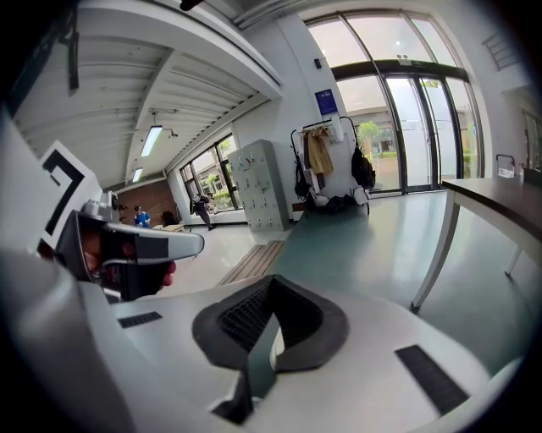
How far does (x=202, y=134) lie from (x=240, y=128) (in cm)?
126.2

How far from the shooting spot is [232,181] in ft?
11.812

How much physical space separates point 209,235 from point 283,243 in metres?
2.620

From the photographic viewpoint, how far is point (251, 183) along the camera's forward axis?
247.5 centimetres

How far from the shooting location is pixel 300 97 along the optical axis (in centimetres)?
182.2

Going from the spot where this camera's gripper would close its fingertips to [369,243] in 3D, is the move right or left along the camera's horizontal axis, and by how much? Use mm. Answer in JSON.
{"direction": "right", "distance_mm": 1016}

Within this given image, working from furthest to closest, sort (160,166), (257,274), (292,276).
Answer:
(160,166) > (257,274) > (292,276)

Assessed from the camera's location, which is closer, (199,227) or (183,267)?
(183,267)

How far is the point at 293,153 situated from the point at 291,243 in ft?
5.526

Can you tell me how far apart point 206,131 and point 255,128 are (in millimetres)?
1503

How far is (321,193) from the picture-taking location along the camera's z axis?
215.3 cm

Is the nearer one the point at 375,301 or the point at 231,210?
the point at 375,301

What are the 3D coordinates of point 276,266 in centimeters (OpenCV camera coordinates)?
(4.4, 55.8, 122.3)

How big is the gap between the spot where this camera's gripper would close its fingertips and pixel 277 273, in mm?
1157

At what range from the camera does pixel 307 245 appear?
142.6 centimetres

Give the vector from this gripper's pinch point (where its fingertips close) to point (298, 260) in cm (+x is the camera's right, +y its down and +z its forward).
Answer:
(27.5, 44.1, 112.8)

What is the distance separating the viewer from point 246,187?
100.57 inches

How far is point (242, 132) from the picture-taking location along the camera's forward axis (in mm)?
2577

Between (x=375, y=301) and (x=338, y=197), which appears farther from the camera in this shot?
(x=338, y=197)

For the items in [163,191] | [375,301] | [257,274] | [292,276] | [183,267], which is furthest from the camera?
[163,191]

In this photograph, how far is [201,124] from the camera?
8.277 feet

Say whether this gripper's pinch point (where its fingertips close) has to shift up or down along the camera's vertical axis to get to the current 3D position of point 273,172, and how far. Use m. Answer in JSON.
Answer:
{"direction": "up", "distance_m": 0.792}

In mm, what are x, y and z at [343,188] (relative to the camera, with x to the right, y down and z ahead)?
(1282, -422, 2104)

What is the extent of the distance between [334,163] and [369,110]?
125.9 cm

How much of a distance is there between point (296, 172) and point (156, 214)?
19.613 feet

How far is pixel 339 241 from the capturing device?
132.1 centimetres

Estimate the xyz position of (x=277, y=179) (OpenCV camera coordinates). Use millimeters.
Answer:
(102, -628, 2460)
